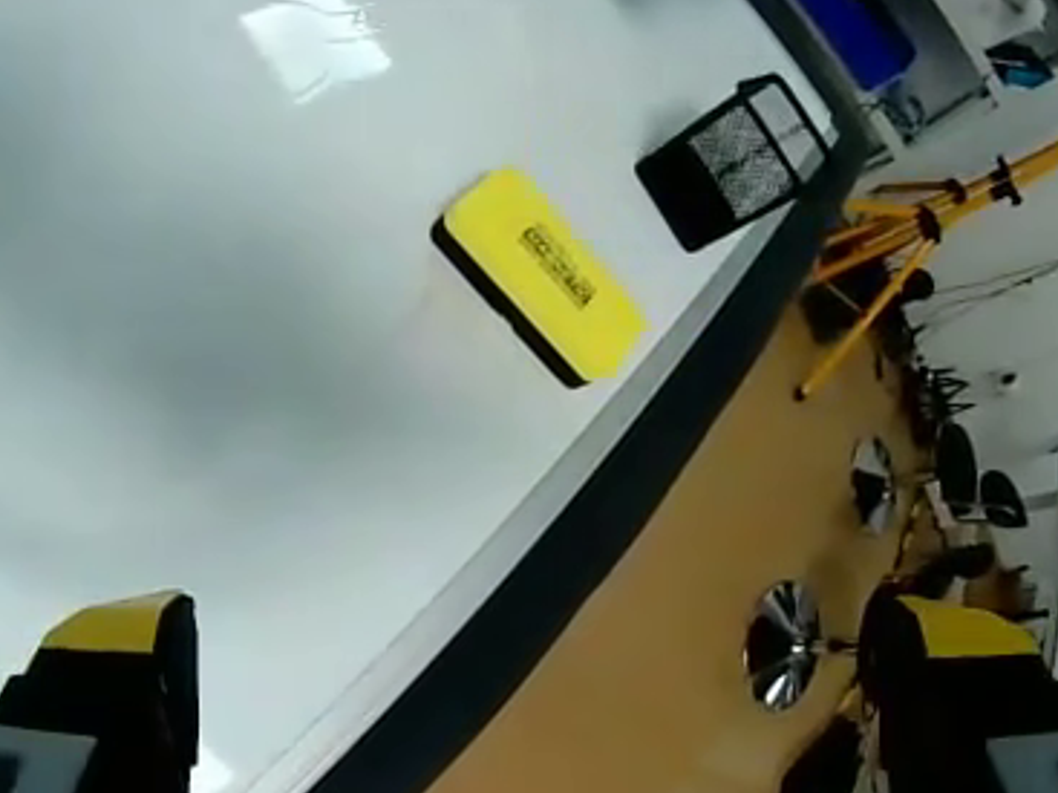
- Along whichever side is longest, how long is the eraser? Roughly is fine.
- Roughly 11 cm
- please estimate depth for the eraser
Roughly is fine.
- Roughly 28 cm
